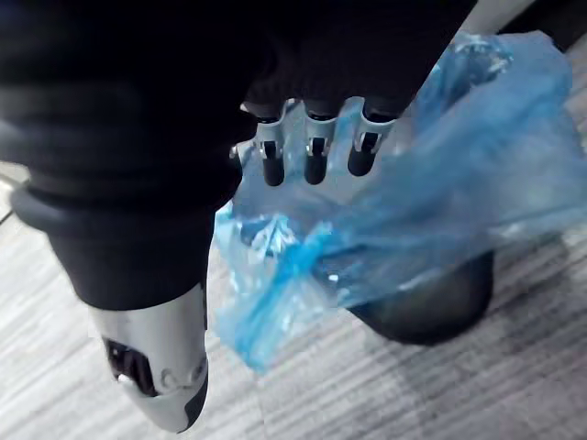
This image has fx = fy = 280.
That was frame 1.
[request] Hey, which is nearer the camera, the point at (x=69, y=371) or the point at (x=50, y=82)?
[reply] point at (x=50, y=82)
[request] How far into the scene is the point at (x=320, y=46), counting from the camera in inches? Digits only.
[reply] 2.0
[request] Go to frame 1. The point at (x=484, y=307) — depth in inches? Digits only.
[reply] 11.7
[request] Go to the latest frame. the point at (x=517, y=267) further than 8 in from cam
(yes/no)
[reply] Yes
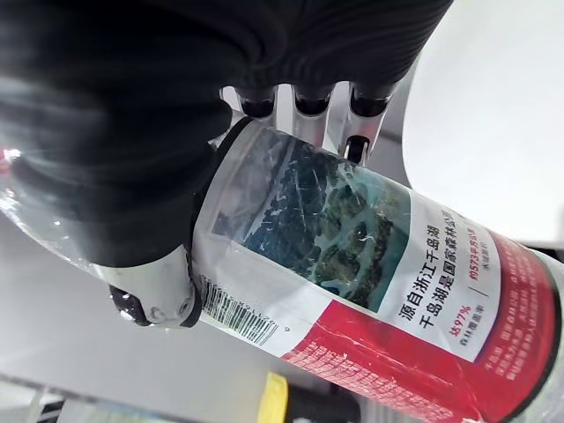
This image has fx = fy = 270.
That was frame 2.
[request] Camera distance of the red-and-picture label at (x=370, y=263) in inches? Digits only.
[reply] 3.1
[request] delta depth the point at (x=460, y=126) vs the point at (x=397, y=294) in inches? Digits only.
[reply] 8.3
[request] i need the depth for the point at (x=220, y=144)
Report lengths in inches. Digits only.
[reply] 3.3
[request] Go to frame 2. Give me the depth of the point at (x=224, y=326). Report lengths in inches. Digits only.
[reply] 3.6
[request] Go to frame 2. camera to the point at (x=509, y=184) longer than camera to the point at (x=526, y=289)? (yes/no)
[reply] Yes
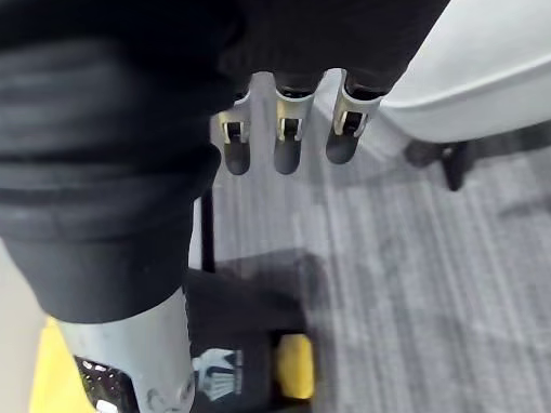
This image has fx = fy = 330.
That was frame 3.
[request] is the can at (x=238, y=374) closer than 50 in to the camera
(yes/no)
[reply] Yes
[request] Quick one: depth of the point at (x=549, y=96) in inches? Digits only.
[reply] 12.6
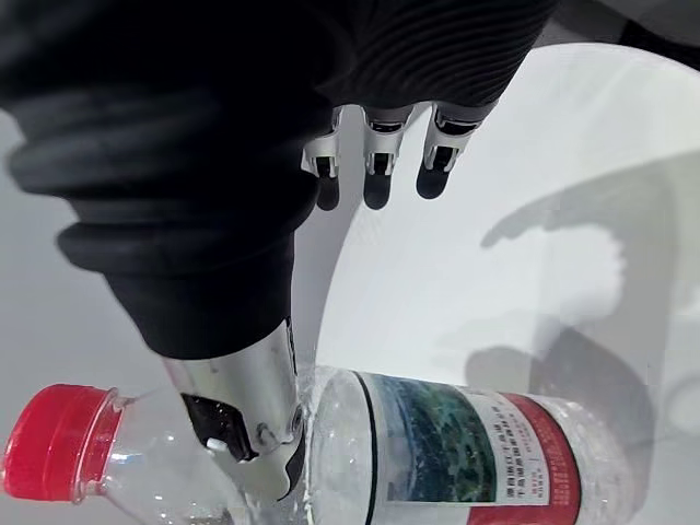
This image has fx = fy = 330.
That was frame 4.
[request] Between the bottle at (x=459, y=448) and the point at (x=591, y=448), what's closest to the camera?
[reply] bottle at (x=459, y=448)
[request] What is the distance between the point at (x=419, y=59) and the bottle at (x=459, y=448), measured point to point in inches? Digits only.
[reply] 4.6
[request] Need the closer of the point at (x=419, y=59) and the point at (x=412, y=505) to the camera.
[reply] point at (x=419, y=59)
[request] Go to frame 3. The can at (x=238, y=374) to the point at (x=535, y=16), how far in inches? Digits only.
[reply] 20.5
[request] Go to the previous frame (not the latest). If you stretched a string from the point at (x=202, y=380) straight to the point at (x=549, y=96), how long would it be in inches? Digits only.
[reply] 19.2
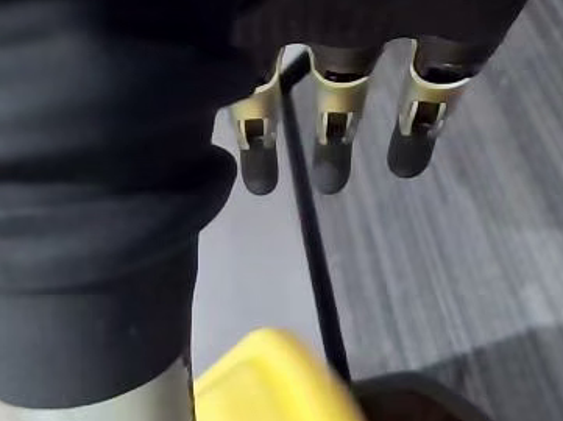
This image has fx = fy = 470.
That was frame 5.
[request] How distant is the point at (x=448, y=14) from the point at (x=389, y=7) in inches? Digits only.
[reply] 0.4
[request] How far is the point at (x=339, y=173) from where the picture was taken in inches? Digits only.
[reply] 7.2
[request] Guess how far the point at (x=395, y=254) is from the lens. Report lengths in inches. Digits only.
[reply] 29.5
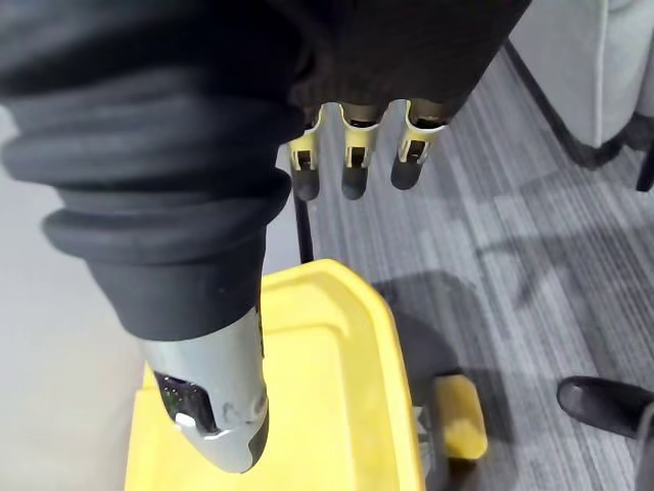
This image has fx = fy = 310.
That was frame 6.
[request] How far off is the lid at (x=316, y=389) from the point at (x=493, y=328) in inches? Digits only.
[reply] 17.4
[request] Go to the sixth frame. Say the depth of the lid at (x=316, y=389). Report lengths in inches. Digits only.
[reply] 9.1
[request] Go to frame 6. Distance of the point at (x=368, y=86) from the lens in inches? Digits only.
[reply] 2.7
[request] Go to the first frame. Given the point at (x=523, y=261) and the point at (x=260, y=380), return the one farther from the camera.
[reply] point at (x=260, y=380)
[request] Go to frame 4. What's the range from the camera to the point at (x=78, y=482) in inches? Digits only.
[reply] 3.8
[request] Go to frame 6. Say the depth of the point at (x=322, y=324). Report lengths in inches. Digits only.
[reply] 9.6
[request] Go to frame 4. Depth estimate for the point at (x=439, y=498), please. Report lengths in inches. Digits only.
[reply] 4.2
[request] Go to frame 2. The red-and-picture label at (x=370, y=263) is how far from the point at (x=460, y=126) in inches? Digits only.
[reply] 11.6
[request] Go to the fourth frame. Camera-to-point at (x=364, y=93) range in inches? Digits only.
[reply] 2.7
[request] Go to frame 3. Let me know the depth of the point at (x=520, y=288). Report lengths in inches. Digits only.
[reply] 20.1
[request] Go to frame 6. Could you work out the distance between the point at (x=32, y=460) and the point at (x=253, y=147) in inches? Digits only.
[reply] 16.6
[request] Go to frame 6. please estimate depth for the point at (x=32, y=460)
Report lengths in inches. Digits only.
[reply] 11.4
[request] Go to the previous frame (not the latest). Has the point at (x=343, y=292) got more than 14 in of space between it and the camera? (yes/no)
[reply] Yes
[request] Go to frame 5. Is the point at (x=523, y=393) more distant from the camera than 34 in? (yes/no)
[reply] No
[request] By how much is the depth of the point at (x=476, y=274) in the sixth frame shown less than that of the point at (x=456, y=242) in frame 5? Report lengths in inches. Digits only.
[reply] 4.1
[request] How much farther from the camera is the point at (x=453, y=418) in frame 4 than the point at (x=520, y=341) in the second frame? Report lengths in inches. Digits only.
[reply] 1.7
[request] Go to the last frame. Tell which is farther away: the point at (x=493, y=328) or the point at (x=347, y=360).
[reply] point at (x=493, y=328)
